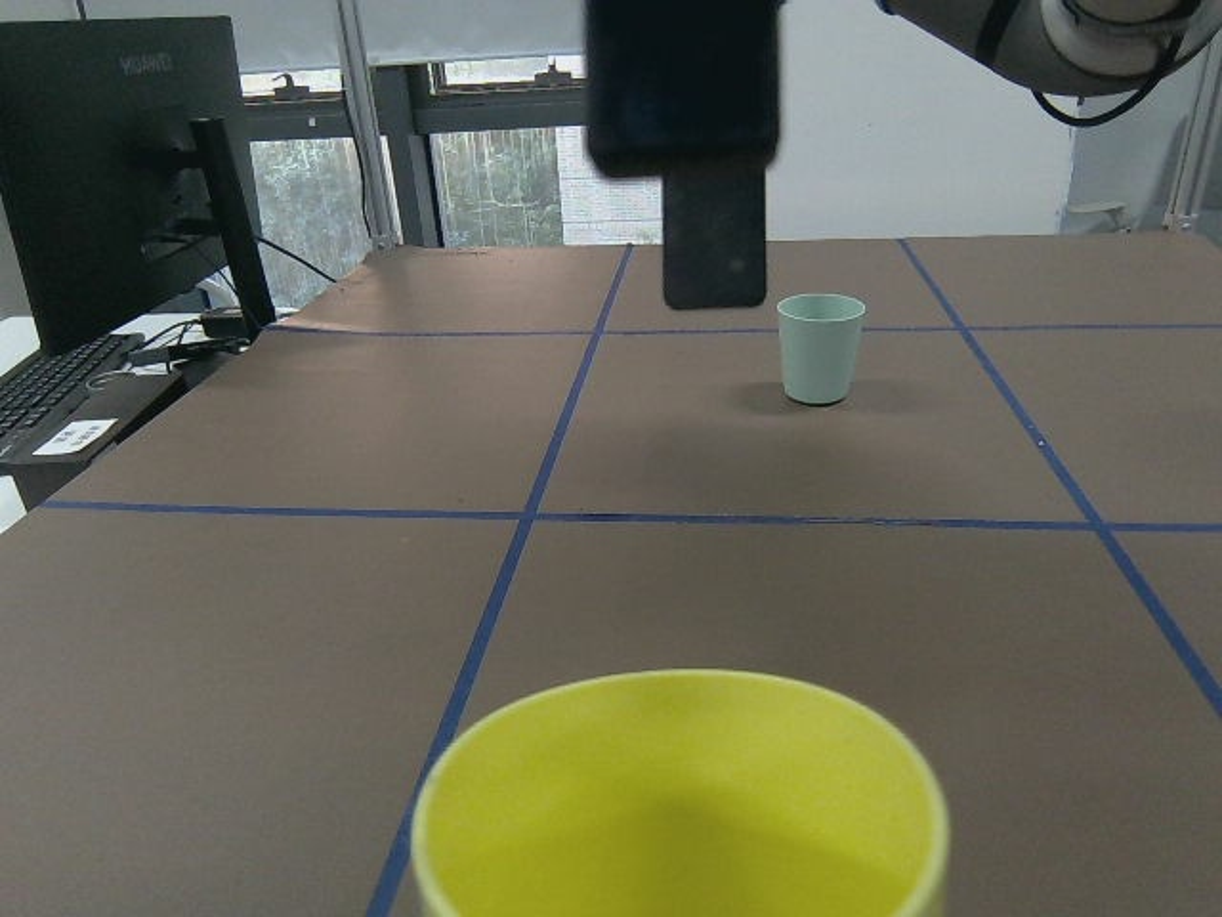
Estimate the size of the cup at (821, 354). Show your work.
Real size ≈ 10.3 cm
Edge pixels: (821, 295), (821, 404)
Apparent size = 404 - 295 = 109 px
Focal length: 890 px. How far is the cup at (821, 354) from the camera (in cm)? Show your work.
Distance = focal length × real size / apparent size = 890 × 10.3 / 109 = 84.1 cm
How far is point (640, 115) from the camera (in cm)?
15.2
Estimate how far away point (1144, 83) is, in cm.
48.3
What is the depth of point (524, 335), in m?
1.00
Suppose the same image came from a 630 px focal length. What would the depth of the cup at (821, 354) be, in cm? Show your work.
Distance = focal length × real size / apparent size = 630 × 10.3 / 109 = 59.5 cm
